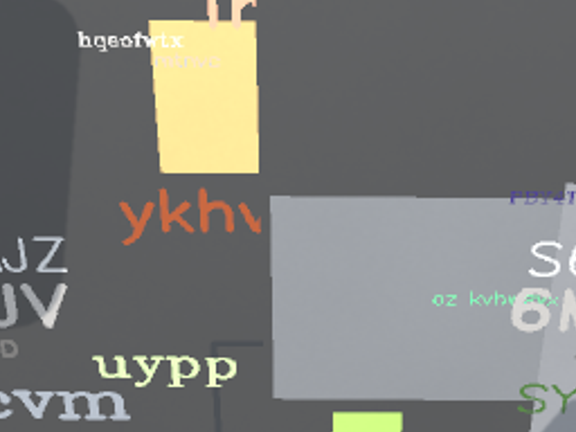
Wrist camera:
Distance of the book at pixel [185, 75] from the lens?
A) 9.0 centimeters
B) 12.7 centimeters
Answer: B) 12.7 centimeters
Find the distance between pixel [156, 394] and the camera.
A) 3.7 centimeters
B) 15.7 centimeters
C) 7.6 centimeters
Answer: B) 15.7 centimeters
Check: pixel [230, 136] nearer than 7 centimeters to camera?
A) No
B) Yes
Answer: A) No
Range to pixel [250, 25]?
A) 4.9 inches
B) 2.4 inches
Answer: A) 4.9 inches
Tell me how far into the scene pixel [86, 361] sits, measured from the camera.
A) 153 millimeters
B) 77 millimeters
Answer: A) 153 millimeters
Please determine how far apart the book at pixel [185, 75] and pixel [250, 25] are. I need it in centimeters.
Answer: 1.0 centimeters.
